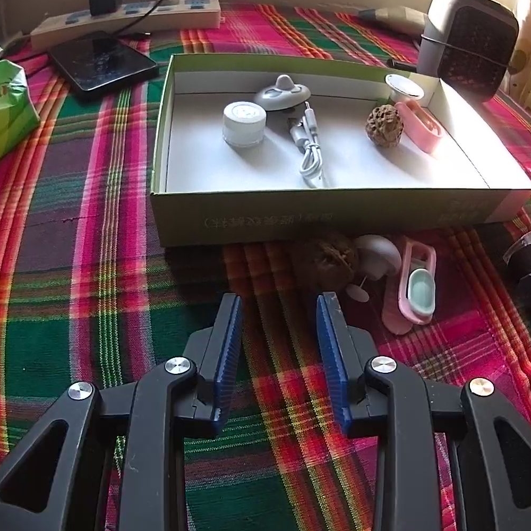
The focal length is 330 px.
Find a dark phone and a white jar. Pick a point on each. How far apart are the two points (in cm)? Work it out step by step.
Dark phone: pixel (101, 62), depth ≈ 24.9 cm
White jar: pixel (245, 122), depth ≈ 18.9 cm
Difference in the image plane ≈ 17.1 cm
Depth difference = 24.9 - 18.9 = 6.0 cm
Distance = √(difference in the image plane² + depth difference²) = √(17.1² + 6.0²) = 18.1 cm
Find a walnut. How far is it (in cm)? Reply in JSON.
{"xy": [384, 126], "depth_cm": 20.9}
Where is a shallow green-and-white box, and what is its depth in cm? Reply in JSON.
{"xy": [332, 219], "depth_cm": 15.4}
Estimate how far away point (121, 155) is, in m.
0.187
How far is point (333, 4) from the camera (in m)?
0.515
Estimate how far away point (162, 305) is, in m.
0.132
